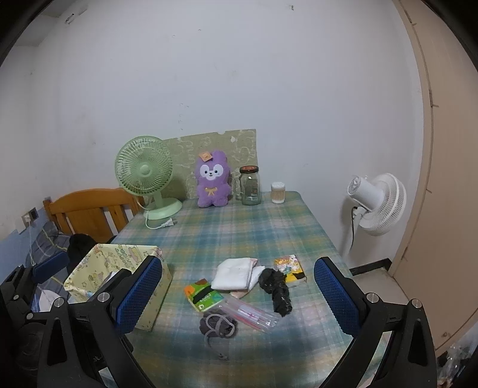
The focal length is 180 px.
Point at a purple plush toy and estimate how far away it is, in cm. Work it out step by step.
Position in the image: (211, 174)
Edge pixels: (197, 179), (228, 177)
Size in pixels = √((228 - 197)² + (179 - 177)²) = 31 px
Real size ≈ 12.3 cm
Depth = focal length × real size / size in pixels = 180 × 12.3 / 31 = 71.4 cm
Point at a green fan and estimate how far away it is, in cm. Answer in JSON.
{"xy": [143, 163], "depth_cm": 55.1}
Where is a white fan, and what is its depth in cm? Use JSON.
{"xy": [381, 200], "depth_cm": 61.0}
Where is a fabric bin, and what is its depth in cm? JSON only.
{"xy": [105, 259], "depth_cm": 37.0}
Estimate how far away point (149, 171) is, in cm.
56.4
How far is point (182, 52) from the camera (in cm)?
55.0
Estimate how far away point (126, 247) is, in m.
0.36
